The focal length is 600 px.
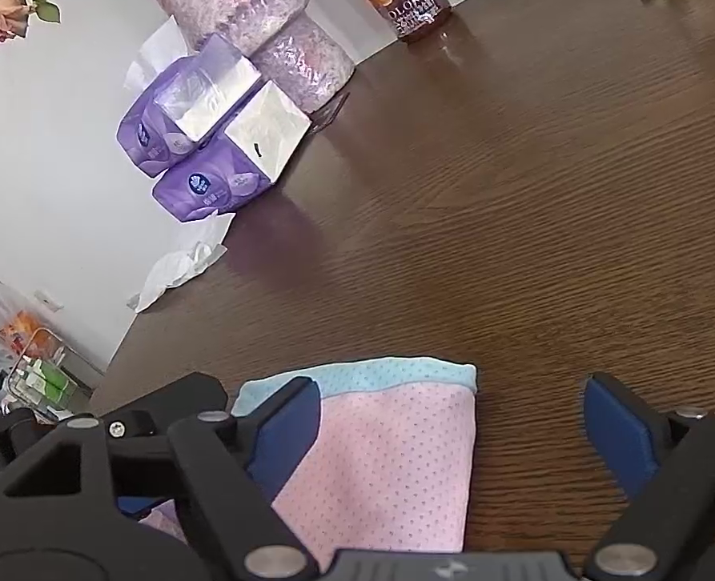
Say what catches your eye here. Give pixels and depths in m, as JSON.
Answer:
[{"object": "brown counter", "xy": [695, 198], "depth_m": 0.182}]

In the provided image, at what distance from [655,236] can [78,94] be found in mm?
962

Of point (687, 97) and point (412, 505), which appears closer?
point (412, 505)

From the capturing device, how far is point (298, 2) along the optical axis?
573 mm

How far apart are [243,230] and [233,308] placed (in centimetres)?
12.4

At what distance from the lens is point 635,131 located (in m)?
0.229

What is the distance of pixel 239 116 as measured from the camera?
51.1 centimetres

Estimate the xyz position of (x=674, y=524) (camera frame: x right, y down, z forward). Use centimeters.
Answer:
(3.7, 2.9, 6.0)

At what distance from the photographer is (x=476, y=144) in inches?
12.65

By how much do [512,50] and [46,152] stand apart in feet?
3.227

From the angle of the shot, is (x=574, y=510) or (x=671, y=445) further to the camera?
(x=574, y=510)

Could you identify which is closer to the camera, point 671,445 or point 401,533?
point 671,445

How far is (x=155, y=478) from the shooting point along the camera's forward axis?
0.299 ft

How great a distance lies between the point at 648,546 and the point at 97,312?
1600 mm

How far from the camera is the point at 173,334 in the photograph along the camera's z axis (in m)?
0.476

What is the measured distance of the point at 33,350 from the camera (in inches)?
65.07

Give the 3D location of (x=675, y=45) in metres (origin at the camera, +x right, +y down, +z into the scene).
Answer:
(0.155, -0.122, 0.249)

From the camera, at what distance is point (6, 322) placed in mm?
1736
